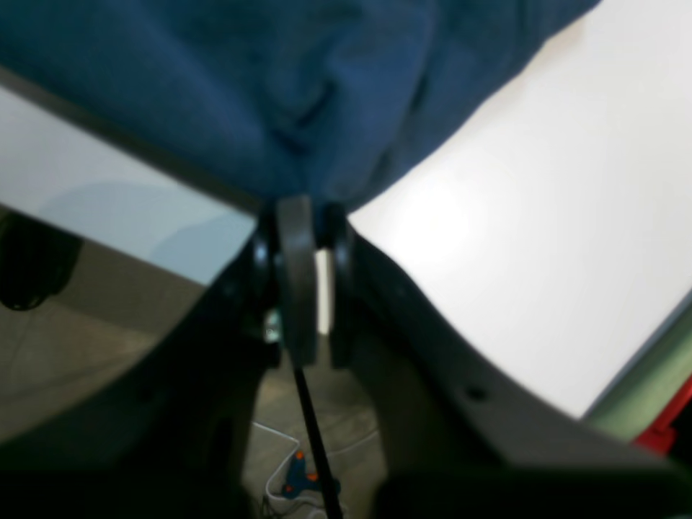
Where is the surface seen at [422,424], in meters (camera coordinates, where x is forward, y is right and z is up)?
(0.064, 0.012, -0.026)

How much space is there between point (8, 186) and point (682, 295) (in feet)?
0.84

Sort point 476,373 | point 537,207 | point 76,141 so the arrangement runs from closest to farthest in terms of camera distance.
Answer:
point 476,373
point 76,141
point 537,207

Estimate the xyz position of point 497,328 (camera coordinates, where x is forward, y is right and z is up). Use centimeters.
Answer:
(15.9, 5.9, -2.7)

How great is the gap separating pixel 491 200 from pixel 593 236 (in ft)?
0.16

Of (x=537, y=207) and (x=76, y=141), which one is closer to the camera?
(x=76, y=141)

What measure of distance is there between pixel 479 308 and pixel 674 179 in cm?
8.6

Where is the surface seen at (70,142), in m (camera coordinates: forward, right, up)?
(0.104, -0.077, 0.033)

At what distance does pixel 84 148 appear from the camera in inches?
4.15

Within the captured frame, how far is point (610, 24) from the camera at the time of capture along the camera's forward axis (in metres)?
0.13

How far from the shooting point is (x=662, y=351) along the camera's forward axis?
19.0cm

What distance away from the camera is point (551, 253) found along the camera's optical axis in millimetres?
153

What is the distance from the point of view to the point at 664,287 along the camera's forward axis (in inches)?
6.95

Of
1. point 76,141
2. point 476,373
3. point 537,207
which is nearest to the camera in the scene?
point 476,373

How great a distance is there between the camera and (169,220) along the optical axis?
4.63 inches

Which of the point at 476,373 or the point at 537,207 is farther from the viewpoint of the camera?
the point at 537,207

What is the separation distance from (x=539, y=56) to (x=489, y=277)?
0.07 metres

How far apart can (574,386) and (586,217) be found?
81mm

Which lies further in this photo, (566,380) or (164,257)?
(566,380)

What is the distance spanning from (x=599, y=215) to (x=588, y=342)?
0.06 metres

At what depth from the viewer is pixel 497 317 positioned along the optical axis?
0.16 metres

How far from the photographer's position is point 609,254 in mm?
160

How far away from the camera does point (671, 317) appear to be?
0.612 feet
